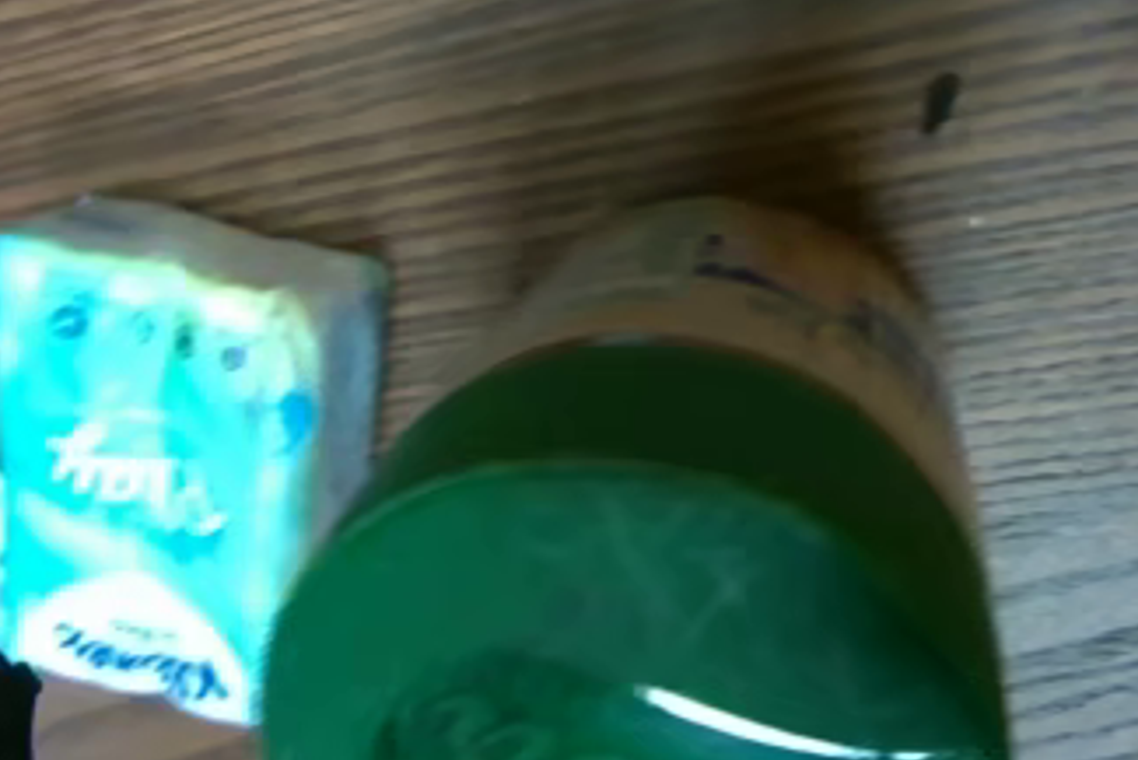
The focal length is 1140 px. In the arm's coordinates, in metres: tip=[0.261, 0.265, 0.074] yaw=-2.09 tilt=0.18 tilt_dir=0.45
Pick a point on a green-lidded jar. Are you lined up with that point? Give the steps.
Green-lidded jar: at (639, 709)
Going straight down, the gripper lands at: (621, 717)
Offset right in the picture: about 0.002 m
Offset up in the picture: about 0.003 m
Picture right, in the arm's axes = (cos(yaw), sin(yaw)) = (cos(-2.09), sin(-2.09)) = (-0.496, -0.868)
Picture up, in the arm's axes = (-sin(yaw), cos(yaw)) = (0.868, -0.496)
Move = offset right * picture right + offset up * picture up = 0.002 * (-0.496, -0.868) + 0.003 * (0.868, -0.496) = (0.002, -0.003) m
Goal = tip + move = (0.261, 0.265) + (0.002, -0.003) = (0.263, 0.262) m
Length of the move = sqrt(0.002^2 + (-0.003)^2) = 0.004 m
Lined up (within 0.02 m)? 0.004 < 0.02, so yes
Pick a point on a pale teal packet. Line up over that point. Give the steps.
Pale teal packet: at (187, 327)
Going straight down, the gripper lands at: (621, 717)
Offset right in the picture: about -0.070 m
Offset up in the picture: about 0.010 m
Picture right, in the arm's axes = (cos(yaw), sin(yaw)) = (cos(-2.09), sin(-2.09)) = (-0.496, -0.868)
Picture up, in the arm's axes = (-sin(yaw), cos(yaw)) = (0.868, -0.496)
Move = offset right * picture right + offset up * picture up = -0.070 * (-0.496, -0.868) + 0.010 * (0.868, -0.496) = (0.043, 0.056) m
Goal = tip + move = (0.261, 0.265) + (0.043, 0.056) = (0.304, 0.321) m
Length of the move = sqrt(0.043^2 + 0.056^2) = 0.071 m
Lined up before the move (within 0.02 m)? 0.071 >= 0.02, so no
